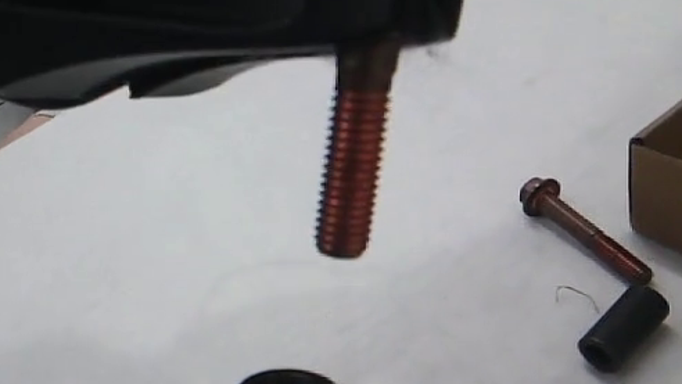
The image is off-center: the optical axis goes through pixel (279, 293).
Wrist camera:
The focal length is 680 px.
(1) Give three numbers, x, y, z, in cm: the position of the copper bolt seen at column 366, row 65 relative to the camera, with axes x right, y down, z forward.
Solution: (1.2, -3.2, 9.6)
